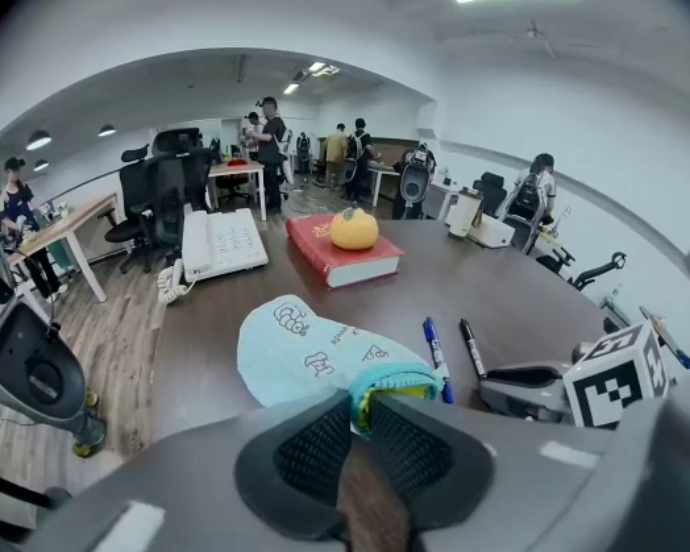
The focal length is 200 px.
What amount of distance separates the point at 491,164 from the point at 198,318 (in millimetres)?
3526

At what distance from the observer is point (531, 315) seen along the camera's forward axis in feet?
1.119

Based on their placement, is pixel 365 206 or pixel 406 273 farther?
pixel 365 206

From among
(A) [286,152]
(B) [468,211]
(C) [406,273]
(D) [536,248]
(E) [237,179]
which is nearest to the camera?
(C) [406,273]

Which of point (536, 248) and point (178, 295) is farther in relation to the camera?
point (536, 248)

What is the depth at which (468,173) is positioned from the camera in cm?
263.5

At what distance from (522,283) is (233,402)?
72.2 cm

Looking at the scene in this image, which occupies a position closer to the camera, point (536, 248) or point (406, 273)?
point (406, 273)

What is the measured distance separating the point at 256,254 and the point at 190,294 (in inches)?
5.71

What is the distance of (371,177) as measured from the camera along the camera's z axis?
4.302m

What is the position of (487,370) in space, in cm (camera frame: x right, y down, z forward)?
(20.8, 13.6, 22.6)

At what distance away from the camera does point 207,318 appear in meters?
0.271

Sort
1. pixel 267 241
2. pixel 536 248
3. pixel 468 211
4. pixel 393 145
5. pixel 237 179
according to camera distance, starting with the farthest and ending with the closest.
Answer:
pixel 393 145, pixel 237 179, pixel 536 248, pixel 468 211, pixel 267 241

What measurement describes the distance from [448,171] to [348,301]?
11.817 feet

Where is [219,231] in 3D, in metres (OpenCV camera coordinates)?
(-0.282, -0.104, 0.408)

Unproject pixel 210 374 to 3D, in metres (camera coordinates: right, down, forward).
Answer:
(-0.166, 0.116, 0.199)

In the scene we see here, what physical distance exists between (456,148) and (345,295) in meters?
3.627

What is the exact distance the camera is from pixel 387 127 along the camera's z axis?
3638 millimetres

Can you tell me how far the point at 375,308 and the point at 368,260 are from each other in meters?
0.096

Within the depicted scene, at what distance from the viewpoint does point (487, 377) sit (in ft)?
0.683

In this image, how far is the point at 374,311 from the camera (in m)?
0.319

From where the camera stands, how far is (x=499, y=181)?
2.189 m

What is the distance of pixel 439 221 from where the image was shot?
854 millimetres
